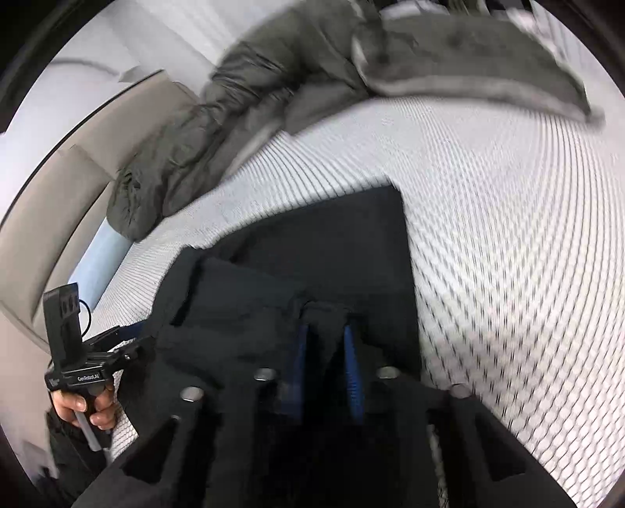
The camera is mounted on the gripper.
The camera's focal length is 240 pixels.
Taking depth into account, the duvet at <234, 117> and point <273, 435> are 67.4 cm apart.
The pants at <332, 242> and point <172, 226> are 50.2 cm apart.
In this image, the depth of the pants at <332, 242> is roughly 19.6 cm.
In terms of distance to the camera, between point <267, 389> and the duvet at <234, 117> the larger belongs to the duvet at <234, 117>.
